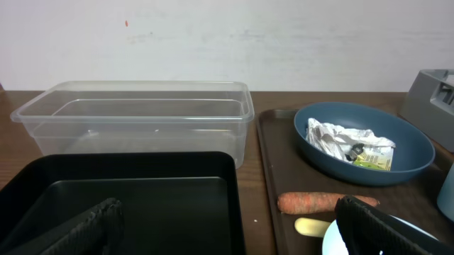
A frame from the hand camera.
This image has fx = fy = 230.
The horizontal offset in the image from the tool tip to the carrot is 83 mm to the right.
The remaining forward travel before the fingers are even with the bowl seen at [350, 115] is 341 mm.
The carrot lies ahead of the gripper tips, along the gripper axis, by 141 mm.
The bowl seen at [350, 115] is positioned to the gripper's right.
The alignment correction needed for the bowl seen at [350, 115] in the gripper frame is 237 mm to the right and 103 mm down.
